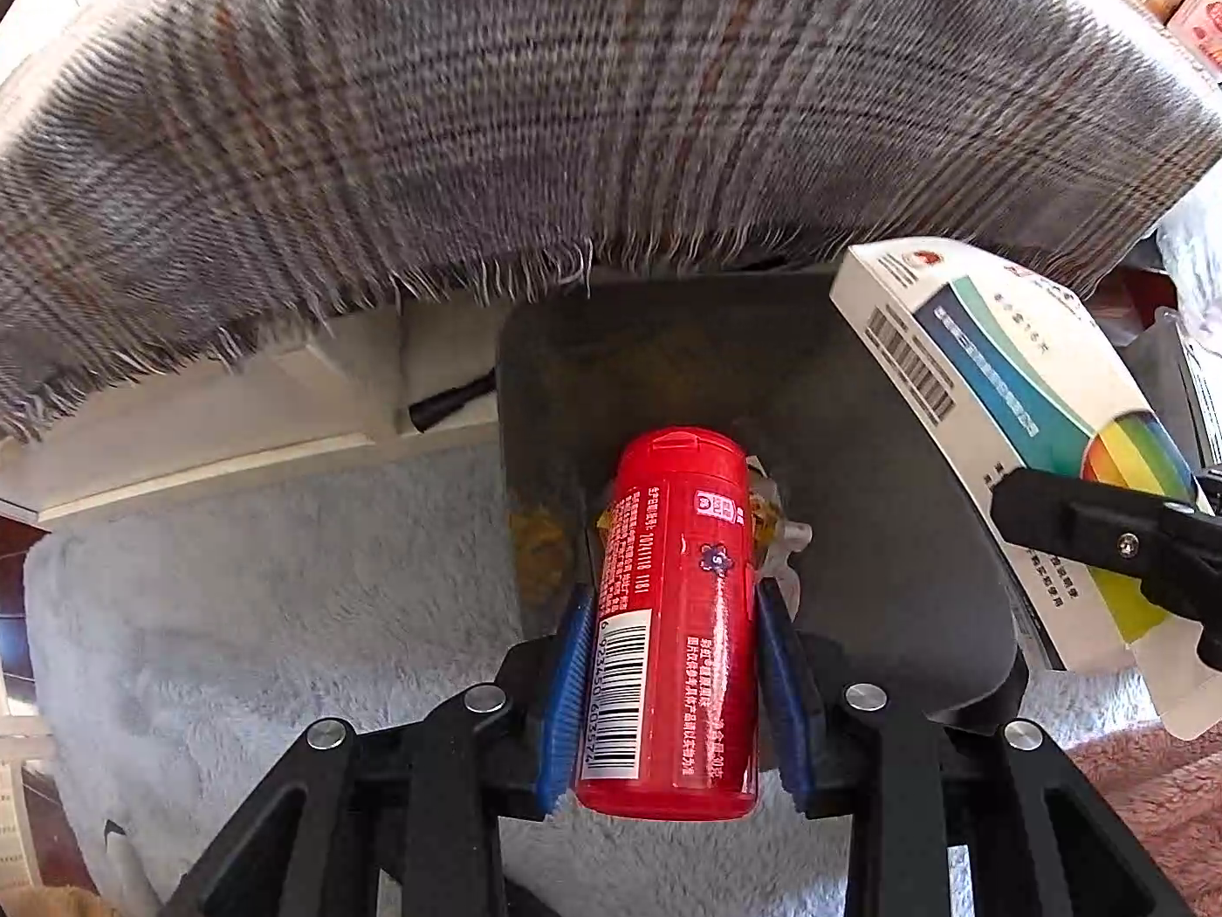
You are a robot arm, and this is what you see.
How wide does the red plastic bottle measure? No need to be exact. My estimate is 3 centimetres.
How far do you reckon the grey plaid cloth located at (x=358, y=102) is from the red plastic bottle located at (x=673, y=693)? No need to be exact. About 15 centimetres apart.
